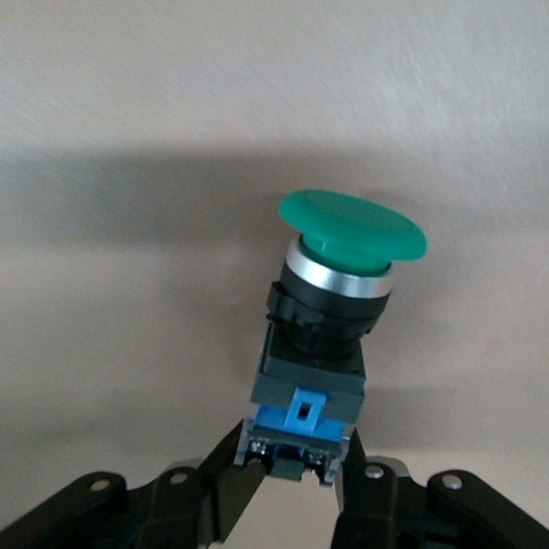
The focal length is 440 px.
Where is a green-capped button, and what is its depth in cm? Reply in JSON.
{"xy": [352, 235], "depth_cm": 10.4}
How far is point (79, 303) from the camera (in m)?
0.16
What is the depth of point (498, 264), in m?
0.15
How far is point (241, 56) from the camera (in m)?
0.13
